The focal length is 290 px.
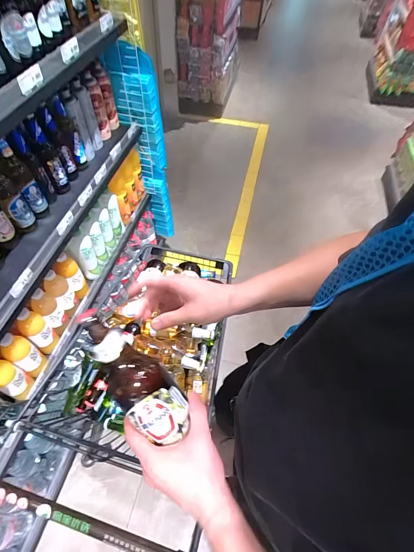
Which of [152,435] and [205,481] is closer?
[205,481]

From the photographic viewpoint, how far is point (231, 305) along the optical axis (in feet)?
1.368

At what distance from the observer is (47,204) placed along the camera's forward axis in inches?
37.63

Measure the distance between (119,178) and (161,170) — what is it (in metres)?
0.312

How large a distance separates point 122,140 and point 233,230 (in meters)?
1.062

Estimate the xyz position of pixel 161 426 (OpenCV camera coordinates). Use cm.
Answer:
(-5.6, 18.4, 33.8)

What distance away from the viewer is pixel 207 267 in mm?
1083

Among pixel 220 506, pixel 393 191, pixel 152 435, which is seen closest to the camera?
pixel 220 506

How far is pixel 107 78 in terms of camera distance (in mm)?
1176

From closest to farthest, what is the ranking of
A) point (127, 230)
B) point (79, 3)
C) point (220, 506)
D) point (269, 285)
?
1. point (220, 506)
2. point (269, 285)
3. point (79, 3)
4. point (127, 230)

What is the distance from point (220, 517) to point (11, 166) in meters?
0.967

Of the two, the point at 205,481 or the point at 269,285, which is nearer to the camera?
the point at 205,481

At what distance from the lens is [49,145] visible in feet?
3.029

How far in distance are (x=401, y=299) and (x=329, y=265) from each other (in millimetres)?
243

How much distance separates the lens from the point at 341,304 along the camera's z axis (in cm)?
28.0

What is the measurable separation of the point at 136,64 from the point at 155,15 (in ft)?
4.813

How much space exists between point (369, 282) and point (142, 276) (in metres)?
0.782

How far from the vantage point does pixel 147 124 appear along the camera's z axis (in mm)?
1335

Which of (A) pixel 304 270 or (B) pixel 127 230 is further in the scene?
(B) pixel 127 230

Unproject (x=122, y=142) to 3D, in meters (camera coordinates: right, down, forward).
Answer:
(-0.348, -0.541, 1.183)

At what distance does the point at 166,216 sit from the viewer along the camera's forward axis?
175.7 cm

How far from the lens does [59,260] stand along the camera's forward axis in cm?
100.2

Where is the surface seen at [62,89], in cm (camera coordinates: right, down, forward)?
(-47.9, -61.2, 95.1)
